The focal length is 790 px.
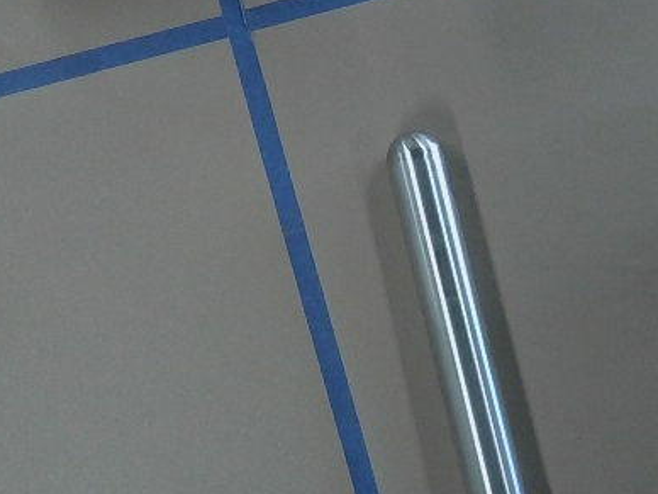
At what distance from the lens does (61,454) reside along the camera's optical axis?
0.35 meters

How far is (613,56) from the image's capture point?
0.34 metres

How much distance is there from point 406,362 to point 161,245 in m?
0.12

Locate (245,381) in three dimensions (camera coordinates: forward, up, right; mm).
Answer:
(345, -57, -36)

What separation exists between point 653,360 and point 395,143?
0.15 m

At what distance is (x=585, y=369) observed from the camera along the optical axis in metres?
0.35

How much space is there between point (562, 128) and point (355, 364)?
0.14m

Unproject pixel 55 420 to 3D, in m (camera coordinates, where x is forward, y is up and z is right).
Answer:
(0.345, -0.073, -0.116)

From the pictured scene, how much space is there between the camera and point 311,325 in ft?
1.13

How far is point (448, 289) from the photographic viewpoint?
0.33m

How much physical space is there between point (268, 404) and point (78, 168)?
0.425 feet

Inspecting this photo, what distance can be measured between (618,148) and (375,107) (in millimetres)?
109

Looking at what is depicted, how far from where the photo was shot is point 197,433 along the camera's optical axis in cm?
34.6

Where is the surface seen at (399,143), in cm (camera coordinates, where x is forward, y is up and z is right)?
(33.4, 4.4, 3.0)

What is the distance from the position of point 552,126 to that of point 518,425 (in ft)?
0.43

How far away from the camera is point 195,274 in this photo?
34.2 centimetres

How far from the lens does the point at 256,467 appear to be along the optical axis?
34.7cm

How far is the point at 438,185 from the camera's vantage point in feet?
1.08
